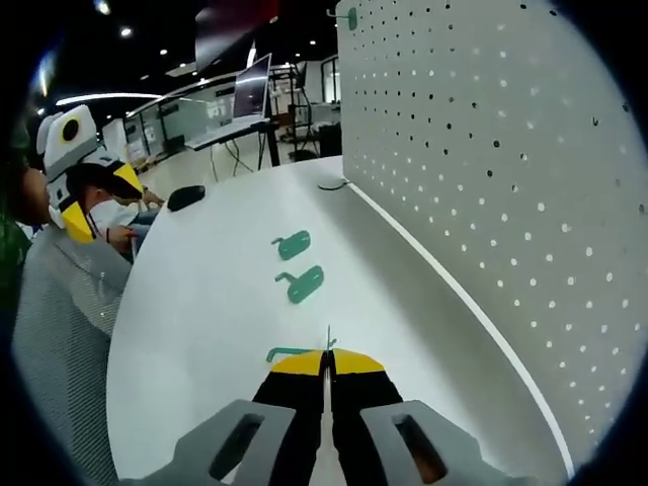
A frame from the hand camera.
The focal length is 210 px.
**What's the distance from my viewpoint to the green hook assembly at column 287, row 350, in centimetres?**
The distance between the lens and the green hook assembly at column 287, row 350 is 16.4 cm.

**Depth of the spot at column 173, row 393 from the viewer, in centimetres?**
The camera is separated from the spot at column 173, row 393 by 12.1 cm.

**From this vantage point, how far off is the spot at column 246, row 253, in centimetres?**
From where the picture was taken, the spot at column 246, row 253 is about 26.0 cm away.

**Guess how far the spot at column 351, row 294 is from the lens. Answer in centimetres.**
The distance between the lens and the spot at column 351, row 294 is 20.7 cm.

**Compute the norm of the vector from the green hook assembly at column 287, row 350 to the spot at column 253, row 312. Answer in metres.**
The direct distance between the green hook assembly at column 287, row 350 and the spot at column 253, row 312 works out to 0.054 m.

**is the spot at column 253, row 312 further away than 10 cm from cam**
yes

